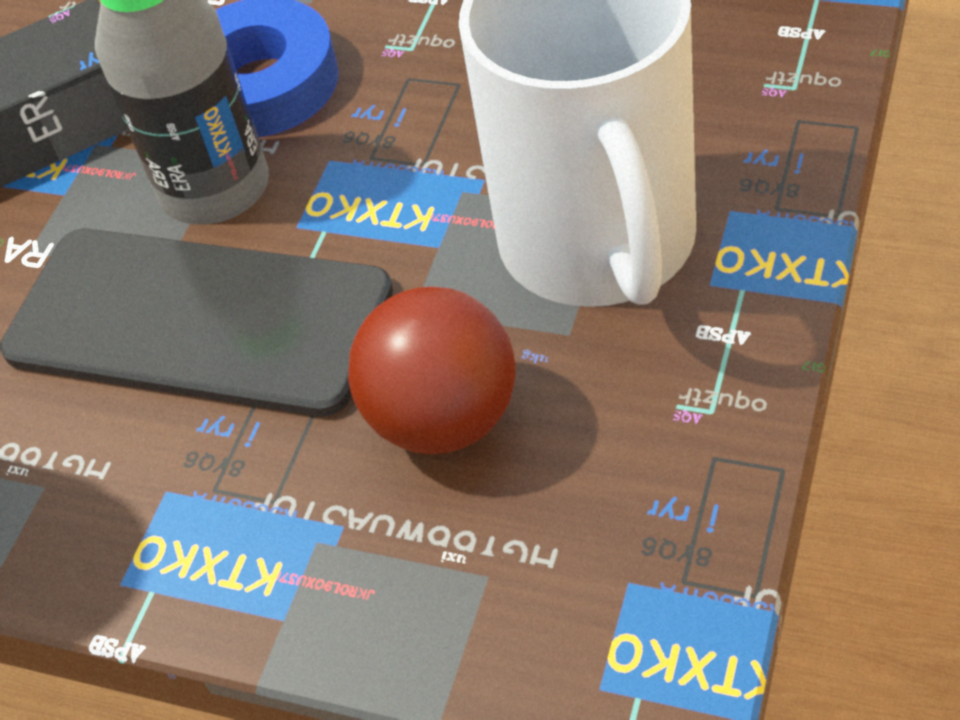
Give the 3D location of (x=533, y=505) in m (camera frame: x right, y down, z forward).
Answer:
(0.018, 0.049, 0.511)

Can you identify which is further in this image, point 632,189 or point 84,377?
point 84,377

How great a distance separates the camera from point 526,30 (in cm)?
54.7

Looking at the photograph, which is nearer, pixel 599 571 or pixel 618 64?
pixel 599 571

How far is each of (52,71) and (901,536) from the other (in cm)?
104.7

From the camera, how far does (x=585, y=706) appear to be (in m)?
0.464

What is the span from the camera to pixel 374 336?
0.498 m

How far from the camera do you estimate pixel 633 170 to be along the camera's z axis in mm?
477

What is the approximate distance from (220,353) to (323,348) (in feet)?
0.127

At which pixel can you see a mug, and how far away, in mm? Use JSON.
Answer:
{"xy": [581, 140], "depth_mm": 496}

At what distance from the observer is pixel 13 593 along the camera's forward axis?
0.516m

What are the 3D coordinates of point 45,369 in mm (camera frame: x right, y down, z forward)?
(-163, 4, 572)

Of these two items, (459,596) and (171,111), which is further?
(171,111)

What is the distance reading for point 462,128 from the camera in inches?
24.81

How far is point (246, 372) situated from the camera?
0.553m

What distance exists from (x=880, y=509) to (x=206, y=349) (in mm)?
1045

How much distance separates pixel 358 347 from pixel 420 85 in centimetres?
18.6

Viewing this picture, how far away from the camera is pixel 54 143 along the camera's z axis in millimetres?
642
